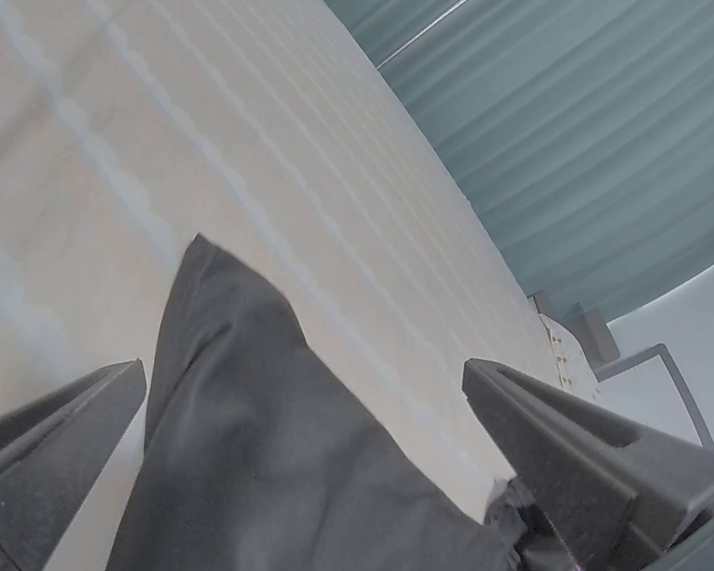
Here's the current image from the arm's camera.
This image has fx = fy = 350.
Operator: Find the depth of pixel (335, 240). Roughly is fine. Reply in plain English.
Robot: Roughly 31 cm.
Operator: Which is more close to camera, pixel (499, 191) or pixel (153, 466)? Reply in plain English.
Robot: Pixel (153, 466), by the look of it.
Operator: Is it pixel (154, 338) or pixel (242, 322) that's farther from the camera? Reply in plain English.
Robot: pixel (242, 322)
Operator: Along the camera's depth axis, how much farther is pixel (435, 411) than pixel (0, 352)? Roughly is fine. Reply in plain English.
Robot: Just about 25 cm.
Operator: If I drew a straight line from pixel (499, 191) to pixel (0, 352), how long would it be? Roughly is fine. Reply in plain English.
Robot: Roughly 159 cm.
